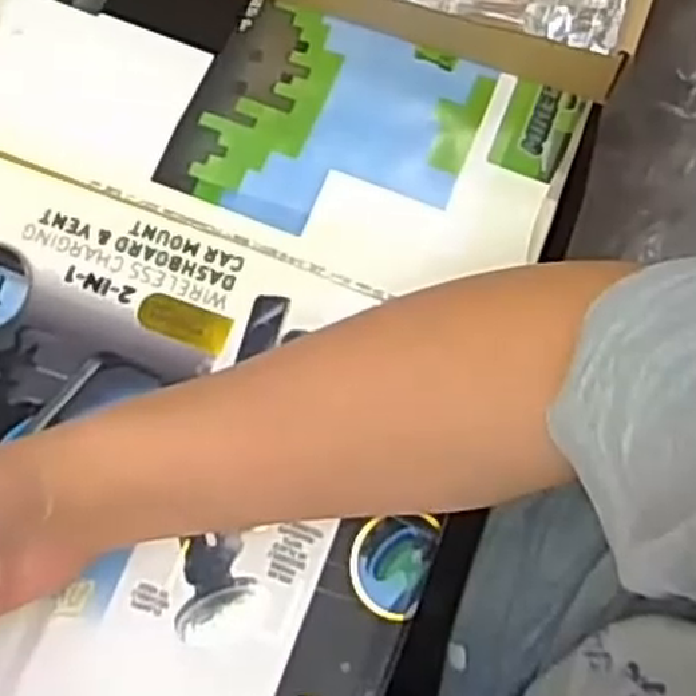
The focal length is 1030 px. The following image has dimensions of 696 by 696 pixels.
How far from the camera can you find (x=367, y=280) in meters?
0.475

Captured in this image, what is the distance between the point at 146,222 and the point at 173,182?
2.2 centimetres

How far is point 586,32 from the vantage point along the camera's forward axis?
453 mm

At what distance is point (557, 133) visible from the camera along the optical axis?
486 mm

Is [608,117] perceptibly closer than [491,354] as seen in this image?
No

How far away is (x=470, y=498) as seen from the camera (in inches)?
16.49

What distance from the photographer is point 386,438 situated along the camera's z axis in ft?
1.359

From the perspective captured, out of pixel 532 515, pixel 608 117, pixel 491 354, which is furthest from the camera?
pixel 608 117

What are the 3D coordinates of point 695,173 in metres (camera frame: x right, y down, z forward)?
(0.270, -0.135, 0.773)

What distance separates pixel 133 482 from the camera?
406mm

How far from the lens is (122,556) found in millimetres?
463

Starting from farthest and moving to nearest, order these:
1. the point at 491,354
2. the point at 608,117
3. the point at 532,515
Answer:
the point at 608,117 → the point at 532,515 → the point at 491,354

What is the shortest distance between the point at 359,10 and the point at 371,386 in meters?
0.203

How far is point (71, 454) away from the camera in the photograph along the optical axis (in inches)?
15.57

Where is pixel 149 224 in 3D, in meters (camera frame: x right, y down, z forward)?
(-0.091, -0.059, 0.488)

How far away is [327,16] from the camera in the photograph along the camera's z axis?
1.653 ft

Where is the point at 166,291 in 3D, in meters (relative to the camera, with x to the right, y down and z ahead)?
(-0.081, -0.028, 0.482)

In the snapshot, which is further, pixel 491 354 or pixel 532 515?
pixel 532 515

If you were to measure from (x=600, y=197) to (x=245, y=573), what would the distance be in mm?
512

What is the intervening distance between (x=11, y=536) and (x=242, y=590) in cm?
10.4

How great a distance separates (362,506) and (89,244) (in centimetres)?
17.8

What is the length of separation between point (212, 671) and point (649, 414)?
215 millimetres
